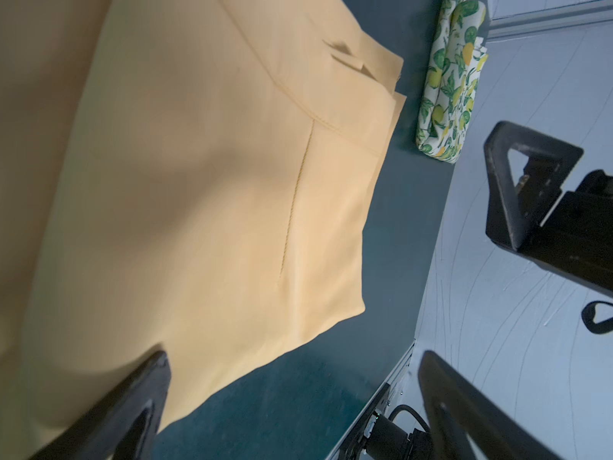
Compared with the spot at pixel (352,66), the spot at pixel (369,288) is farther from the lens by 185 mm.
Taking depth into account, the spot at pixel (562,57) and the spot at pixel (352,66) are 630 mm apart.
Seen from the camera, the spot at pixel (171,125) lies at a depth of 81 mm.
